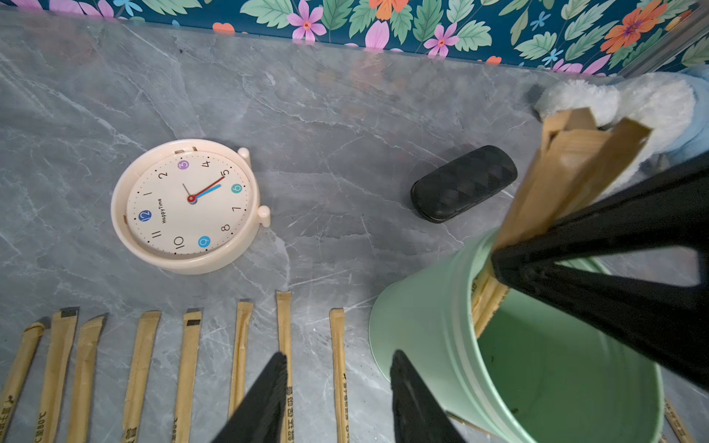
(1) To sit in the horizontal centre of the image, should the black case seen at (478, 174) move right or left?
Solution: Left
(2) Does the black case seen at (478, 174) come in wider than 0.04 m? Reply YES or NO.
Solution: YES
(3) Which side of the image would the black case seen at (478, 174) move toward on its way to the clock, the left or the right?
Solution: Left
